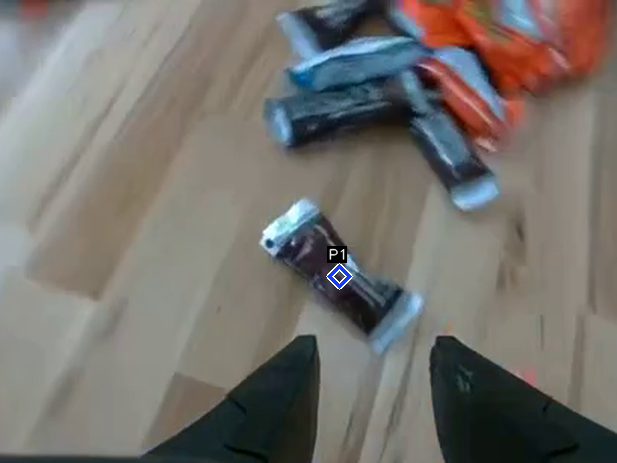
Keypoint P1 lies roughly 118 mm from the fingertips.
